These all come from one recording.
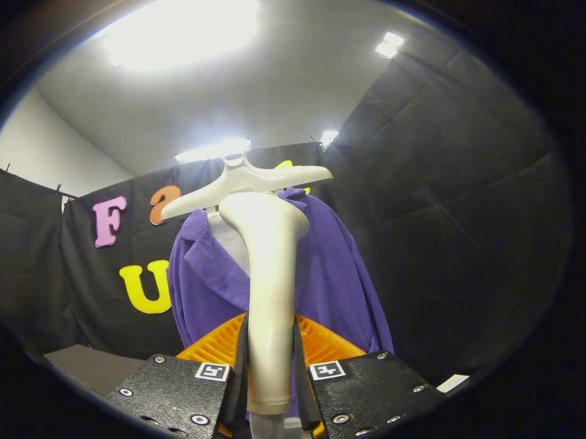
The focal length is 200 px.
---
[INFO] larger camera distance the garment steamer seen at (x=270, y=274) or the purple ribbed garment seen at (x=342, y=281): the purple ribbed garment
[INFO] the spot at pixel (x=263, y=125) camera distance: 251.7cm
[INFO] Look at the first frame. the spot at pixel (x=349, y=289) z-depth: 29.6cm
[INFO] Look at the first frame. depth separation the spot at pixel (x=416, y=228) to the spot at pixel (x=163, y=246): 18.7cm
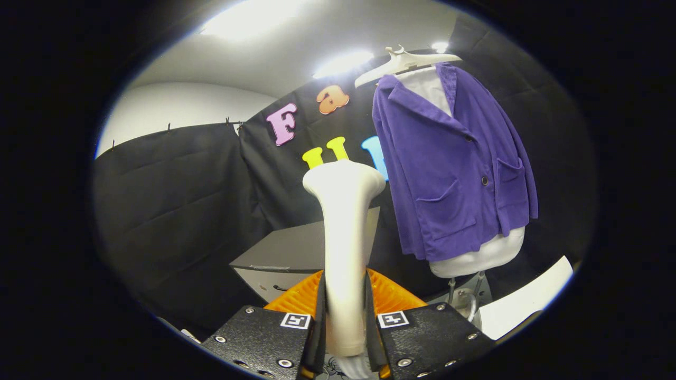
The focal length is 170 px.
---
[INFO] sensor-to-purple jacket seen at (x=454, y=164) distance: 35.2cm
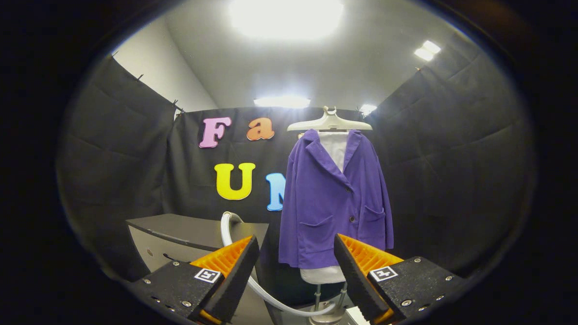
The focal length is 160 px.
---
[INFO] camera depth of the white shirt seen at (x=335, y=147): 60.0cm
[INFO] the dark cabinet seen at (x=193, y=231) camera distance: 41.5cm
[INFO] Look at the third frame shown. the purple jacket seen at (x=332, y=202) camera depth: 51.9cm
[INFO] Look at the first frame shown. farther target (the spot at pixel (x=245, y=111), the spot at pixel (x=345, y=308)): the spot at pixel (x=245, y=111)
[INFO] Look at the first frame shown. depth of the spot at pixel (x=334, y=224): 33.7cm
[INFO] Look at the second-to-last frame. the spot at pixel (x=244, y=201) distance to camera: 110.8cm
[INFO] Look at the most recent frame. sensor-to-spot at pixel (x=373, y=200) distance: 49.7cm
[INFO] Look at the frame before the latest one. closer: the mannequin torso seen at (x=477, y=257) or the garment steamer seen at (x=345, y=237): the garment steamer
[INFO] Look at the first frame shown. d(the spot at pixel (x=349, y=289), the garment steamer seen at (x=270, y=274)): 22.1cm
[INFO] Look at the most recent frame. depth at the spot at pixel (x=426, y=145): 65.9cm
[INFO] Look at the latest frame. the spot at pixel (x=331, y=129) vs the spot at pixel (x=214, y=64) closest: the spot at pixel (x=331, y=129)
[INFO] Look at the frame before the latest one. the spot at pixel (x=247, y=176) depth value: 117.6cm
